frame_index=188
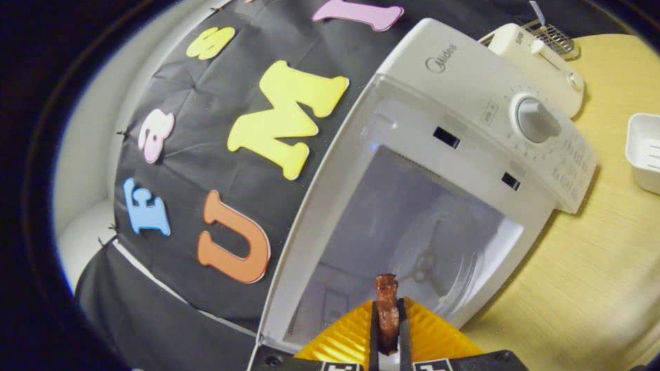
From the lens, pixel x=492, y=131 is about 12 cm away.
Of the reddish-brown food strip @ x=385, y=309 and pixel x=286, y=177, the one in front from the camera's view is the reddish-brown food strip @ x=385, y=309.
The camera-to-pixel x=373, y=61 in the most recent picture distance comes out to 55 cm.
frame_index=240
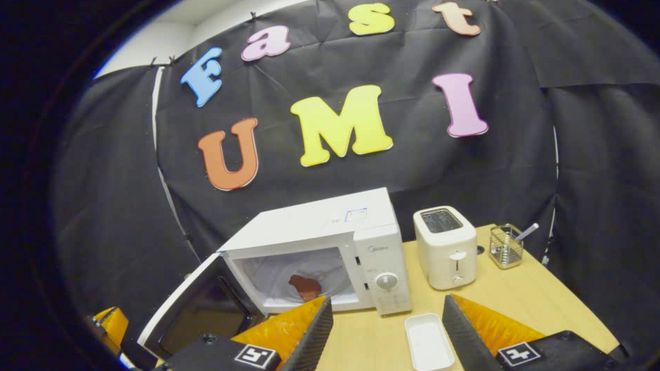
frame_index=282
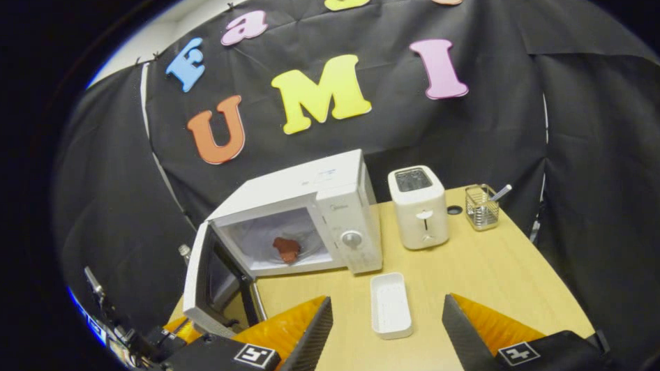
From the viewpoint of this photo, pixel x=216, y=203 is 105 cm away.
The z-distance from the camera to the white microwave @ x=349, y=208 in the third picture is 42 cm.
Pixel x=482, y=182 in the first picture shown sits 15 cm from the camera.
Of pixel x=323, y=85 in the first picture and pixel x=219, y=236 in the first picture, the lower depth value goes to pixel x=323, y=85 in the first picture.
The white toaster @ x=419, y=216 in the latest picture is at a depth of 46 cm.
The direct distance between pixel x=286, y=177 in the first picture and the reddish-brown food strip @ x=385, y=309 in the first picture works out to 59 cm.
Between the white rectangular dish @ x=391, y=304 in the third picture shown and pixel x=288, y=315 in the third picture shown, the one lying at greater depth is the white rectangular dish @ x=391, y=304 in the third picture shown.
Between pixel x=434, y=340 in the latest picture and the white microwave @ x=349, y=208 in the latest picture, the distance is 32 cm.
